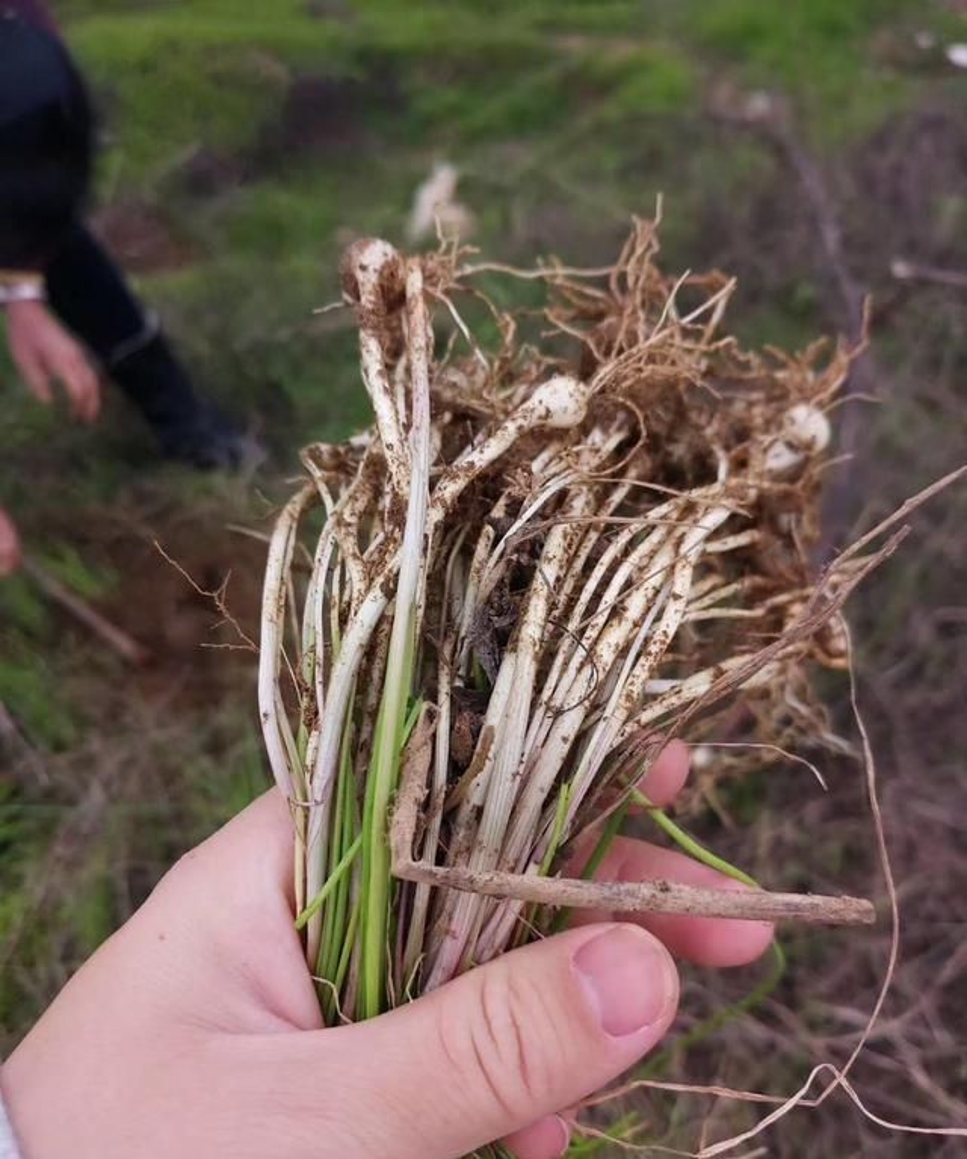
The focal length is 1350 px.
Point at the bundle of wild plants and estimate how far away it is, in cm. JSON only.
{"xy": [532, 603], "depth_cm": 23.5}
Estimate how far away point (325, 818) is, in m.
0.23
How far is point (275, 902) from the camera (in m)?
0.23
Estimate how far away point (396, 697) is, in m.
0.22
